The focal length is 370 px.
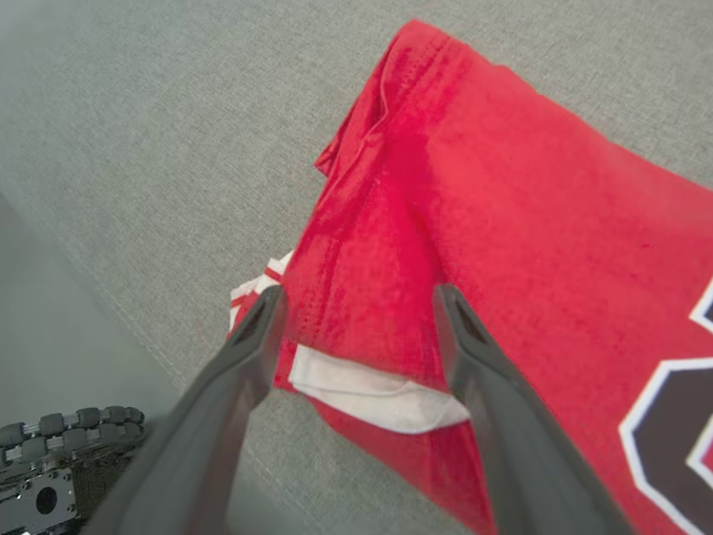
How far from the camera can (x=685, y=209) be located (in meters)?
0.125

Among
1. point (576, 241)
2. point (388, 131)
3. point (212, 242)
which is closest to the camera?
point (576, 241)

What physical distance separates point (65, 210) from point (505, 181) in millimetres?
265

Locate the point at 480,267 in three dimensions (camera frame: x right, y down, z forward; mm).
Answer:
(41, 0, 123)

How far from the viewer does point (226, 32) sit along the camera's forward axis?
233 mm

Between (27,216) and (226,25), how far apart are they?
0.632 feet

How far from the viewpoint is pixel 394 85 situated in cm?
14.8

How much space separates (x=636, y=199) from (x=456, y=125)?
6.8 centimetres

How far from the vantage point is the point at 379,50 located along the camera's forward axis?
0.207m

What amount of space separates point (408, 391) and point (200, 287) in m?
0.122

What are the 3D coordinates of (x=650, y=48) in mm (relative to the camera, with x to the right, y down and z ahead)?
(151, -112, 185)

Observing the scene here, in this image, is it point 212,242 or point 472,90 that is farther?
point 212,242

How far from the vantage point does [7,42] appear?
11.39 inches

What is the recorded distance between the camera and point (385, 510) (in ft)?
0.495

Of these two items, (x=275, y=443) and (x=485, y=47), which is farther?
(x=485, y=47)

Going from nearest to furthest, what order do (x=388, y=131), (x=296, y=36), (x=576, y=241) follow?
1. (x=576, y=241)
2. (x=388, y=131)
3. (x=296, y=36)

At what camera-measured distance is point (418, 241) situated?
0.132 m

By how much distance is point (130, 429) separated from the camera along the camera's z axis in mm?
423

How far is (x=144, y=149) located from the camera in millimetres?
218

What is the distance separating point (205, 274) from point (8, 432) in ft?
1.116

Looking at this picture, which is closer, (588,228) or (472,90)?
(588,228)

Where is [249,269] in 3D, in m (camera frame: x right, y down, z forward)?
(-0.054, 0.001, 0.184)

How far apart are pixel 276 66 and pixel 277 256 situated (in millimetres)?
121
